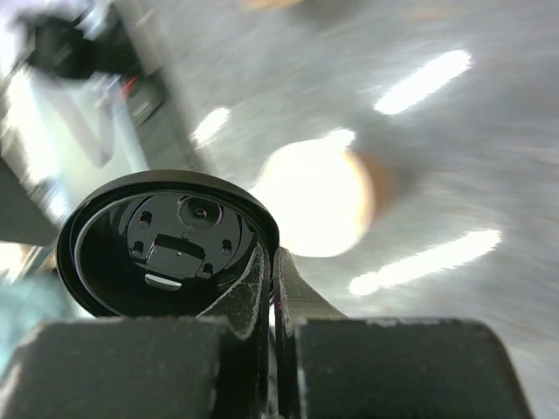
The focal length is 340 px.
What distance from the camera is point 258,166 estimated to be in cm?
40.7

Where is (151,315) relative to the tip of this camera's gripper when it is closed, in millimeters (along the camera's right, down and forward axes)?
(-56, 28, 8)

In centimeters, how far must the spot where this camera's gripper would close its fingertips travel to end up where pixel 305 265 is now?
24.2

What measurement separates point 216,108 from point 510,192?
0.334 m

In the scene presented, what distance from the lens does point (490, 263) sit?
0.887ft

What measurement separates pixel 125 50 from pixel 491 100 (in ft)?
1.606

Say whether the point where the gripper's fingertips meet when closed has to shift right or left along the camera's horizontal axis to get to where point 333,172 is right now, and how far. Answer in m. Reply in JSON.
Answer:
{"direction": "right", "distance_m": 0.042}

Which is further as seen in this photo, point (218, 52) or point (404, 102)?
point (218, 52)

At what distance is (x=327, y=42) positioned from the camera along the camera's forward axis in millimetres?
330

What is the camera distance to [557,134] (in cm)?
23.4

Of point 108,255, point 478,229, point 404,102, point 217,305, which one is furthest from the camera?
point 404,102

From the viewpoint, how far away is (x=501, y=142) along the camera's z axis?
254mm

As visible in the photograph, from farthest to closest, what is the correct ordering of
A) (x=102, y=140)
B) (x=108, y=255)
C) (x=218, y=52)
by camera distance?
(x=102, y=140), (x=218, y=52), (x=108, y=255)

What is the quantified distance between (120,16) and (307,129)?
0.387 metres

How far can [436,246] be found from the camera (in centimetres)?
29.5

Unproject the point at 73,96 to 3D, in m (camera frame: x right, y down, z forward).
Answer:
(-0.412, -0.230, 0.682)

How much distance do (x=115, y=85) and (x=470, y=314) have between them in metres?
0.596

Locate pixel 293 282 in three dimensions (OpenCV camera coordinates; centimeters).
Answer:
(0.5, 2.2, 10.4)

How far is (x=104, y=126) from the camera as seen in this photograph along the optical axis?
0.620m

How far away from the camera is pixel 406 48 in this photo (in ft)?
0.940

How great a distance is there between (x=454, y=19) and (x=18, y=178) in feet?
1.062

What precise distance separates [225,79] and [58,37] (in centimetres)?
21.4

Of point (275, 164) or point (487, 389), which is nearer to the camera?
point (487, 389)

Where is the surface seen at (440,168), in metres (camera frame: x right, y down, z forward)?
(0.136, -0.035, 0.283)

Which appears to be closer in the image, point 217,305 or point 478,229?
point 217,305

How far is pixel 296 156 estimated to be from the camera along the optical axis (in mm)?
264

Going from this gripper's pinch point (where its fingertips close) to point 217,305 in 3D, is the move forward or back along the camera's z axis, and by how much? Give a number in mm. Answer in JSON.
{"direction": "back", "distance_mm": 61}
